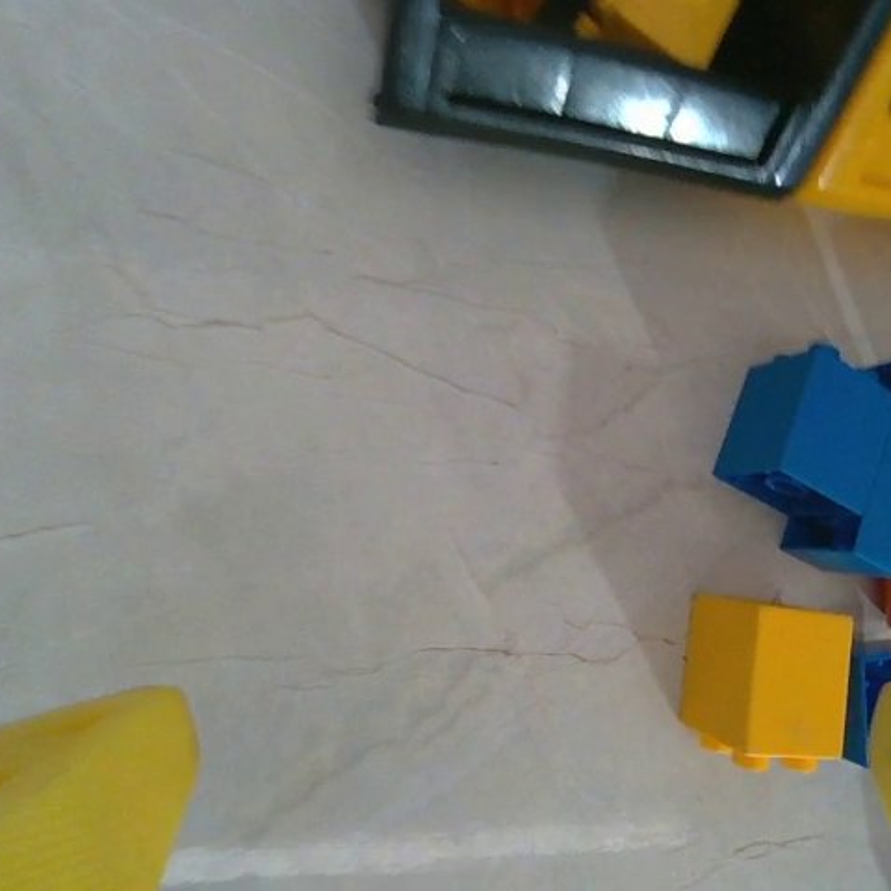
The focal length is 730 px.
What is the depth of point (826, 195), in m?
0.210
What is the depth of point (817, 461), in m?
0.201
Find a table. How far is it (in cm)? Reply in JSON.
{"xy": [314, 464], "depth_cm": 18.5}
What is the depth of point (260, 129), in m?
0.187
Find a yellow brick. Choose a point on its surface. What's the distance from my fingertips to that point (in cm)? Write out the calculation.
Where the fingertips would meet: pixel (532, 723), depth ~ 9.3 cm
Yellow brick: pixel (765, 678), depth ~ 18.8 cm
Ahead = object depth - fingertip depth = 18.8 - 9.3 = 9.5 cm
Right of the fingertips ~ 6.1 cm
Down from the fingertips ~ 2.4 cm
Straight-line distance = sqrt(ahead**2 + right**2 + down**2) = sqrt(9.5**2 + 6.1**2 + 2.4**2) = 11.5 cm
